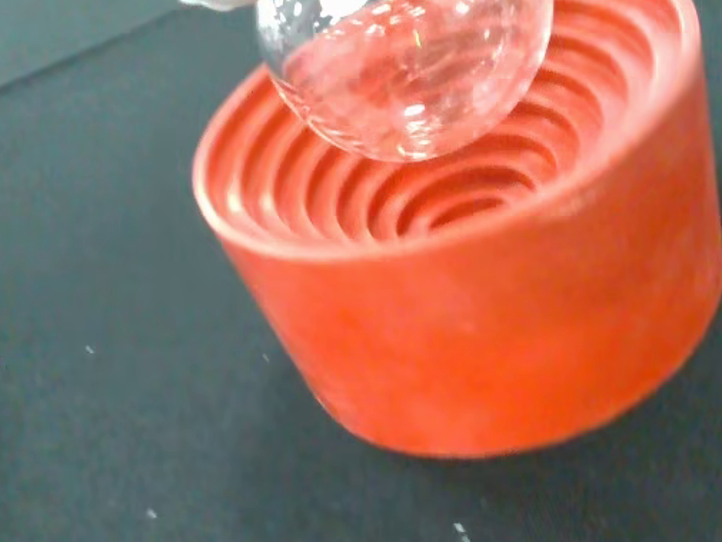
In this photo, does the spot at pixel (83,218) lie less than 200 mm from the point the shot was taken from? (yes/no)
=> no
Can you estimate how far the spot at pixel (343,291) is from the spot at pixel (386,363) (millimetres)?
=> 18 mm
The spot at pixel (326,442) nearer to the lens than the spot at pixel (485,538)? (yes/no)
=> no
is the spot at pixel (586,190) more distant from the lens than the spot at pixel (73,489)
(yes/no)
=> no
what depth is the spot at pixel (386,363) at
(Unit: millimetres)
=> 149 mm
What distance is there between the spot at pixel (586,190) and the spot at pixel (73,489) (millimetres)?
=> 128 mm
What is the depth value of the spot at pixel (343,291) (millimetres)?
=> 139 mm
